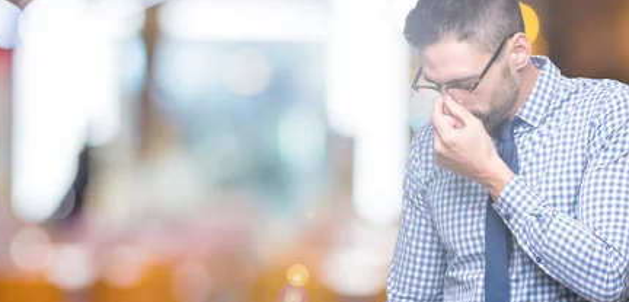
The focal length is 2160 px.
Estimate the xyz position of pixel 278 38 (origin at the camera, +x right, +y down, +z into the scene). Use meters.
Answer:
(-0.30, -0.95, 18.37)

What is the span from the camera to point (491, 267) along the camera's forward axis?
108 inches

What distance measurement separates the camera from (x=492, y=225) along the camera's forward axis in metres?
2.76

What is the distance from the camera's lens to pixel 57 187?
589 inches

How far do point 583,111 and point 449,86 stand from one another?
0.67ft

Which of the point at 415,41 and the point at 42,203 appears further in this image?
the point at 42,203

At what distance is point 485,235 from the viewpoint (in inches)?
109

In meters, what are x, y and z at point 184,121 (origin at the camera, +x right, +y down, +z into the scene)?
(-1.19, -0.27, 19.79)

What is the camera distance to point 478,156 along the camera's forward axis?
8.41ft

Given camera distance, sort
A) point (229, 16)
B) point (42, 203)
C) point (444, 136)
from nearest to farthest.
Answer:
point (444, 136)
point (42, 203)
point (229, 16)

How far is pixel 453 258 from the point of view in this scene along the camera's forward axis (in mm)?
2885

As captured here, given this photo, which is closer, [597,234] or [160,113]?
[597,234]

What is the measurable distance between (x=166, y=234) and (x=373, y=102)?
198 cm

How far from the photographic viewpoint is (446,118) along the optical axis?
257 cm

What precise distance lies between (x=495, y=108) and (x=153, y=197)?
48.4 ft

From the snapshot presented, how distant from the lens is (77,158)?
45.1ft

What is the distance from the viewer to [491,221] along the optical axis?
109 inches

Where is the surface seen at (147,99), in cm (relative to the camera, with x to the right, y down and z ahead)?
(-156, -48, 2026)

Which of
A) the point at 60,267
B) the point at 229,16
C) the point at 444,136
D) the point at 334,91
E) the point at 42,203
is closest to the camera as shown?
the point at 444,136

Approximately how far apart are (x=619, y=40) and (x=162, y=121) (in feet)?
13.9

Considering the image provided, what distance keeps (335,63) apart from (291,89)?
7.68 m

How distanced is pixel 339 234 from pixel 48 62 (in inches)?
154

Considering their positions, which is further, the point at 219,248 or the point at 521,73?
the point at 219,248
